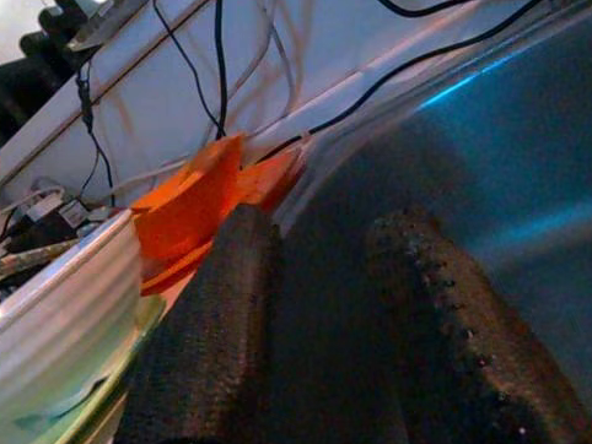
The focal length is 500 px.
<question>Pick the nearer of point <105, 228> and point <103, 131>.</question>
<answer>Point <105, 228></answer>
<question>I need to know: is point <383, 276> nearer the camera than point <82, 169> is? Return a boolean.</question>
<answer>True</answer>
<question>Depth to point <200, 109>, please.</question>
<answer>Approximately 637 millimeters</answer>
